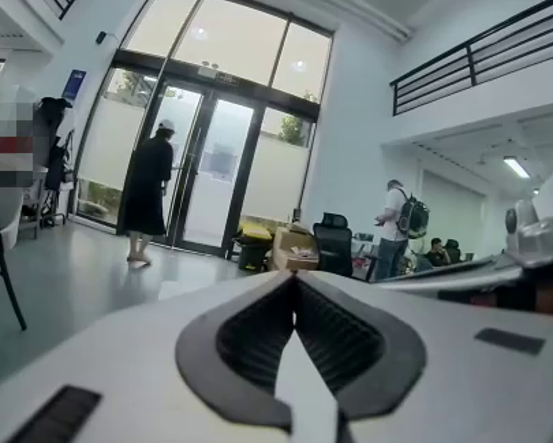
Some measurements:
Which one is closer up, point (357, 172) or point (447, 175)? Point (357, 172).
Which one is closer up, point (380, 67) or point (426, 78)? Point (426, 78).
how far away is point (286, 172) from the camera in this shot 318 cm.
